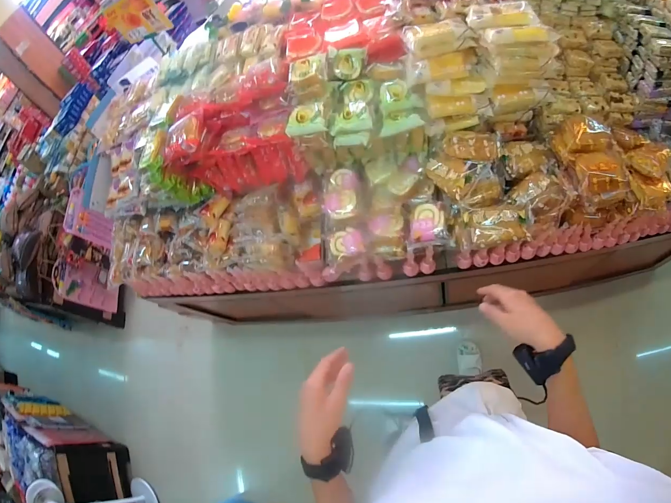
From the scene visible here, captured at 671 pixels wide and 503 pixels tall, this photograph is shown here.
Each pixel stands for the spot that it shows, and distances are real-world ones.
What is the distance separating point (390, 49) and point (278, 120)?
0.327 m

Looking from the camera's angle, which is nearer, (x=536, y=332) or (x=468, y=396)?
(x=536, y=332)

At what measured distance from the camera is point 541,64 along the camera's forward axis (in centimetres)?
52.4

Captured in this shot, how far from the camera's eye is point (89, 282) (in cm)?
181.0

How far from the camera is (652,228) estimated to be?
1.990ft

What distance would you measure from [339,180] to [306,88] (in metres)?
0.242

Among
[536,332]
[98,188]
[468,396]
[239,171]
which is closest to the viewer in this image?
[536,332]

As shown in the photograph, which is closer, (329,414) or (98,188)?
(329,414)

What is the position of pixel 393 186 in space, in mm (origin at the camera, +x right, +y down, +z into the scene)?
(130, -147, 725)

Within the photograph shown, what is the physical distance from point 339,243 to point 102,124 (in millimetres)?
1133

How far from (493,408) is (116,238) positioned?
1265mm

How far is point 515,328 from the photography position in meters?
0.402

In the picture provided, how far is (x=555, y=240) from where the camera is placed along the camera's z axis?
673 millimetres

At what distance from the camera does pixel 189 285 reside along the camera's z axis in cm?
98.4

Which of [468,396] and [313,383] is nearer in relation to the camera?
[313,383]

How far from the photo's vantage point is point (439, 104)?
0.669 metres

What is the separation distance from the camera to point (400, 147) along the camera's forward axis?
755 mm

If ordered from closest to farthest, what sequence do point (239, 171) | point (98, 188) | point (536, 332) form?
point (536, 332)
point (239, 171)
point (98, 188)

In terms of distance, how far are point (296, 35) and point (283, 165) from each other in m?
0.372

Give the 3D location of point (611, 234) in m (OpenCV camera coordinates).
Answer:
(0.705, -0.033, 0.623)

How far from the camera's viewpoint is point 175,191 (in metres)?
0.878

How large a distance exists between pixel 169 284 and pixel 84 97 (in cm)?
196.7

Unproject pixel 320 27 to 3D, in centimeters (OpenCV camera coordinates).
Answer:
(-5.9, -60.5, 74.4)
